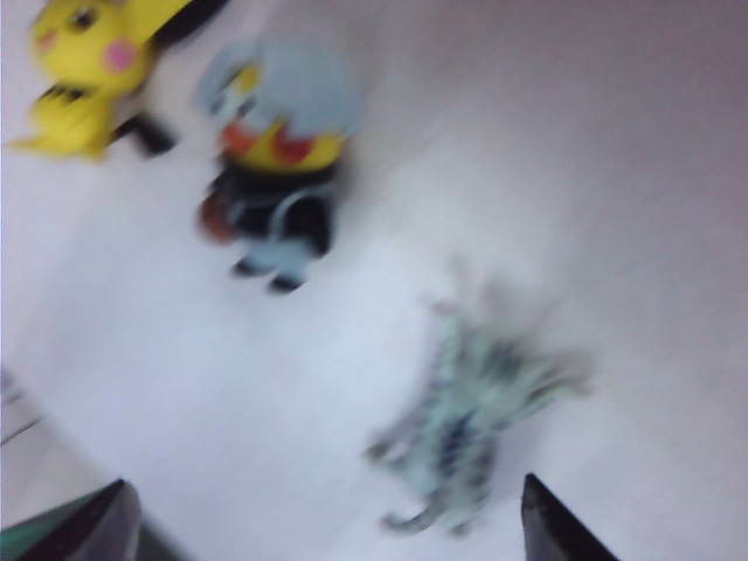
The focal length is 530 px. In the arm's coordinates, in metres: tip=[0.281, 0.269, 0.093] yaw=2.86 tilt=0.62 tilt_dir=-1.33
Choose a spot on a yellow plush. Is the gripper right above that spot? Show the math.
Yellow plush: at (82, 64)
Going straight down, the gripper lands at: (419, 408)
Offset right in the picture ≈ -0.091 m
Offset up in the picture ≈ 0.095 m
Picture right, in the arm's axes = (cos(yaw), sin(yaw)) = (cos(2.86), sin(2.86)) = (-0.961, 0.278)
Picture up, in the arm's axes = (-sin(yaw), cos(yaw)) = (-0.278, -0.961)
Move = offset right × picture right + offset up × picture up = -0.091 × (-0.961, 0.278) + 0.095 × (-0.278, -0.961) = (0.061, -0.117) m
New position = tip + move = (0.281, 0.269) + (0.061, -0.117) = (0.342, 0.152) m
Distance to move = √(0.061² + (-0.117)²) = 0.132 m
Lined up (within 0.02 m)? 0.132 ≥ 0.02, so no
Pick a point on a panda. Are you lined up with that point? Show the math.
Panda: at (275, 164)
Going straight down, the gripper lands at: (419, 408)
Offset right in the picture ≈ -0.028 m
Offset up in the picture ≈ 0.064 m
Picture right, in the arm's axes = (cos(yaw), sin(yaw)) = (cos(2.86), sin(2.86)) = (-0.961, 0.278)
Picture up, in the arm's axes = (-sin(yaw), cos(yaw)) = (-0.278, -0.961)
Move = offset right × picture right + offset up × picture up = -0.028 × (-0.961, 0.278) + 0.064 × (-0.278, -0.961) = (0.009, -0.069) m
New position = tip + move = (0.281, 0.269) + (0.009, -0.069) = (0.290, 0.200) m
Distance to move = √(0.009² + (-0.069)²) = 0.070 m
Lined up (within 0.02 m)? 0.070 ≥ 0.02, so no
